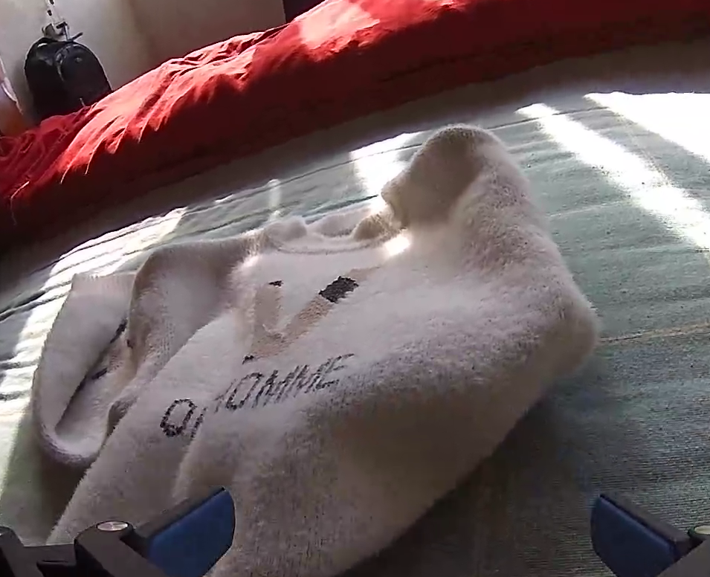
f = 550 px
The sweater seen at (x=360, y=362) lies at a distance from the red duvet seen at (x=434, y=33) of about 60.2 centimetres.
The depth at the sweater seen at (x=360, y=362) is 27.6 centimetres.
The image puts the red duvet seen at (x=434, y=33) at a depth of 71.7 centimetres.
The z-distance from the camera to the surface at (x=439, y=459) is 25.8 centimetres.
Looking through the camera, the surface at (x=151, y=277) is about 50.0 centimetres away.
The distance from the camera to the surface at (x=176, y=51) comes out to 241.2 centimetres.
The 3D distance between the surface at (x=151, y=277) and the surface at (x=267, y=209) comes to 20.0 centimetres.
